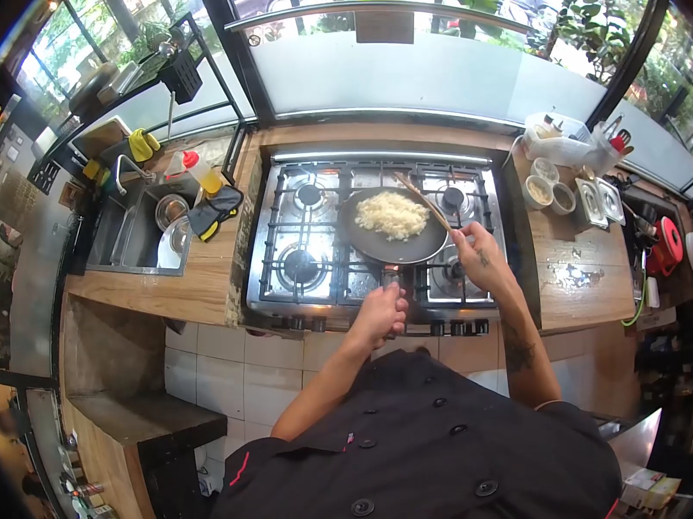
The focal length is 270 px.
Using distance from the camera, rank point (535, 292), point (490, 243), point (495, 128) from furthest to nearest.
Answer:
point (495, 128) → point (535, 292) → point (490, 243)

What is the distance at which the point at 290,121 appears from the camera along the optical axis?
2.763 feet

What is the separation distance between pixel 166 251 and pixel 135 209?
0.246 m

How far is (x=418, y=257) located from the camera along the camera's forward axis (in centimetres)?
66.6

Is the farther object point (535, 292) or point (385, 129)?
point (385, 129)

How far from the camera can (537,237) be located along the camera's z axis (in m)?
0.670

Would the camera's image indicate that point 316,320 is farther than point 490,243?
Yes

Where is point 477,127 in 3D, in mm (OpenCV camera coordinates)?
(450, -460, 762)

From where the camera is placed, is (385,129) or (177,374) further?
(177,374)

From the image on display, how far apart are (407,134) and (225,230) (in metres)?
0.668

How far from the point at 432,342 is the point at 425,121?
1155mm

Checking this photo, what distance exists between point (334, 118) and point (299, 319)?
67.6cm

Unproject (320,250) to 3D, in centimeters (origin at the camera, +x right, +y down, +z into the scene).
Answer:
(-7.8, -2.6, 80.5)

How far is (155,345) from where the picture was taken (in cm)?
166.5

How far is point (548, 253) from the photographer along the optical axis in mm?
648

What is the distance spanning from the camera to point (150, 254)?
0.936 metres

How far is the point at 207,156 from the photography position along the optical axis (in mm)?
880

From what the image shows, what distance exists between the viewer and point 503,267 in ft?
1.246

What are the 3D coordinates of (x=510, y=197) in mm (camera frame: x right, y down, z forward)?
(580, -224, 802)

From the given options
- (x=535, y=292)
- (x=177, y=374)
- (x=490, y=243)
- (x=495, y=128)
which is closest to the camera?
(x=490, y=243)

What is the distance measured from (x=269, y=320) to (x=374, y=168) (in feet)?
2.098

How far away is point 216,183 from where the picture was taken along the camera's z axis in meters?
0.828

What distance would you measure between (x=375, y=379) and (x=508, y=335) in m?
0.251
